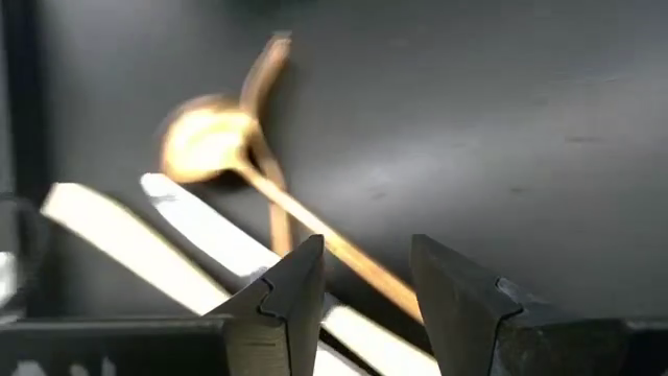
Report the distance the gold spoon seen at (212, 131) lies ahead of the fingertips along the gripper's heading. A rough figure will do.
About 5 cm along the axis.
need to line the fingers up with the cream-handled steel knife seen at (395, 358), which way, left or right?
The answer is right.
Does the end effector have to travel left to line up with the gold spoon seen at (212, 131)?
yes
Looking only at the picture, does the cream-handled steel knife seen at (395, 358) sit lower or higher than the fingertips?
In the picture, the cream-handled steel knife seen at (395, 358) appears lower than the fingertips.
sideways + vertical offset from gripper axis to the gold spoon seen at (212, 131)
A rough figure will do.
Move 6 cm left and 3 cm up.
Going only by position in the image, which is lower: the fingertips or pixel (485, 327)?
Pixel (485, 327) is lower in the image.
